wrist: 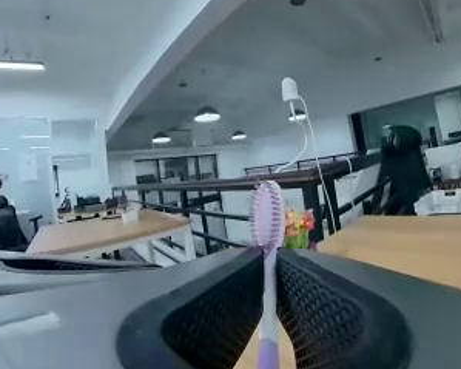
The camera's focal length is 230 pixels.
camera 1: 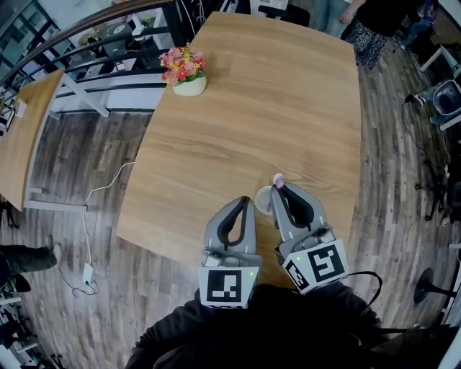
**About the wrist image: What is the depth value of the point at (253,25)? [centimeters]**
323 cm

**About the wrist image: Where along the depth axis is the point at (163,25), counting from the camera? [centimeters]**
185 cm

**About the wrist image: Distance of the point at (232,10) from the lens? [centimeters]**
130 cm

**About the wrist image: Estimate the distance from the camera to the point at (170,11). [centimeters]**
174 cm

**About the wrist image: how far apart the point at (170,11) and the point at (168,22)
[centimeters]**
11 cm

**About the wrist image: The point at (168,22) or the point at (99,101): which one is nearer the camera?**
The point at (168,22)

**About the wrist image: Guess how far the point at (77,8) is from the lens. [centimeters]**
261 cm

